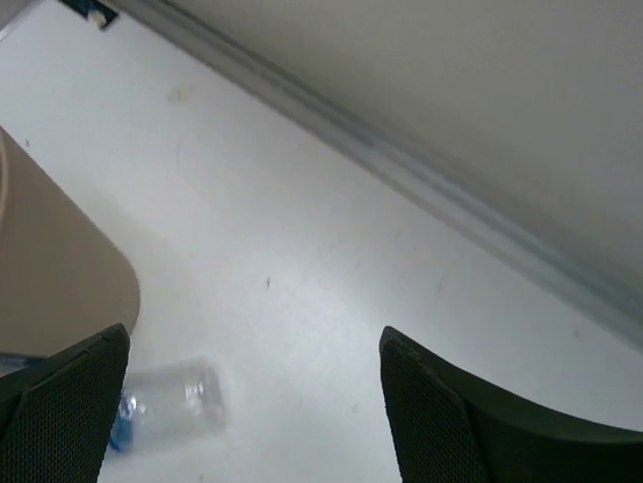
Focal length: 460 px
[request] Left or right: where is the tan round bin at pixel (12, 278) relative to the jaws?
[reply] Left.
